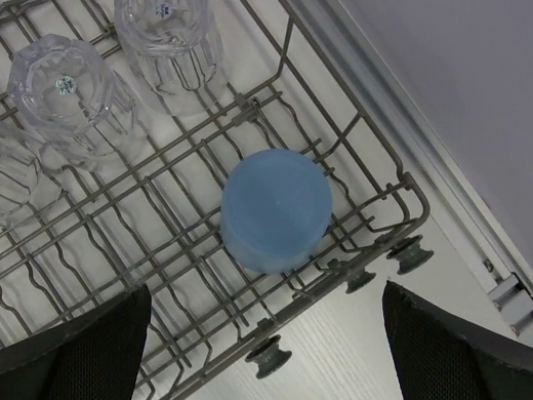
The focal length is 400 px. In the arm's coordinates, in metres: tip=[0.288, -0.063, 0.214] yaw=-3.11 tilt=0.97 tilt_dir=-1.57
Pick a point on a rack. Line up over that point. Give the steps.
Rack: pixel (135, 225)
Where the gripper would land: (254, 284)
Offset right in the image ≈ -0.102 m
Offset up in the image ≈ 0.051 m
Image right, in the arm's axes = (cos(yaw), sin(yaw)) = (cos(-3.11), sin(-3.11)) = (-1.000, -0.032)
Image up, in the arm's axes = (-sin(yaw), cos(yaw)) = (0.032, -1.000)
Move = offset right · image right + offset up · image up = -0.102 · (-1.000, -0.032) + 0.051 · (0.032, -1.000) = (0.104, -0.048) m
Goal = tip + move = (0.288, -0.063) + (0.104, -0.048) = (0.392, -0.111) m
Distance to move = √(0.104² + (-0.048)²) = 0.115 m
Lined up to begin with (within 0.02 m)? 0.115 ≥ 0.02, so no
